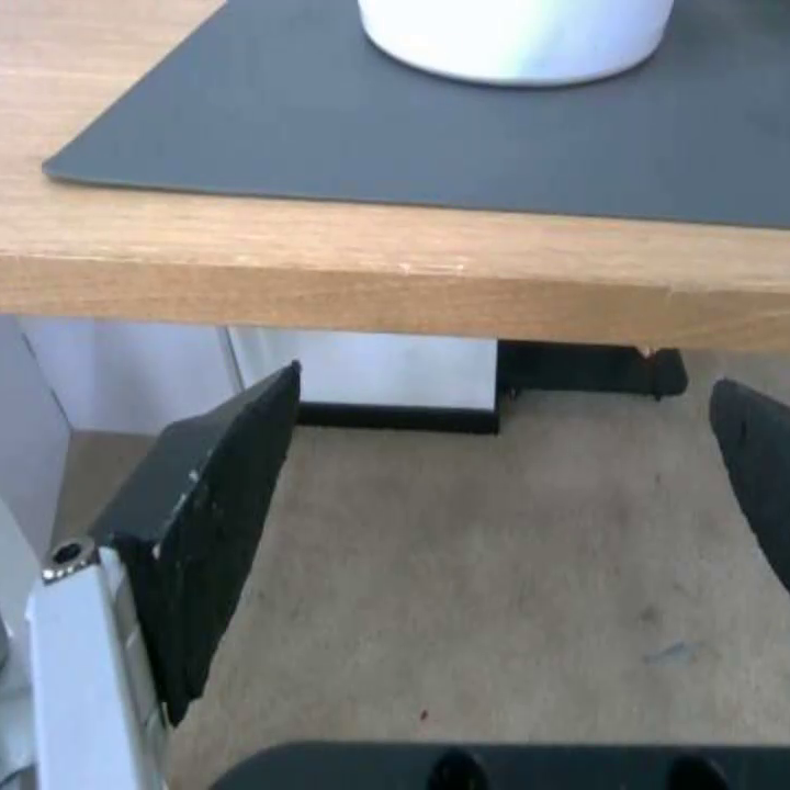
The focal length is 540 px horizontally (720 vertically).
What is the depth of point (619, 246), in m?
0.201
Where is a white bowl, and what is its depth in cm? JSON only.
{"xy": [505, 42], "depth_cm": 26.2}
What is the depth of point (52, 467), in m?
1.181
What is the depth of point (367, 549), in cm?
106.2
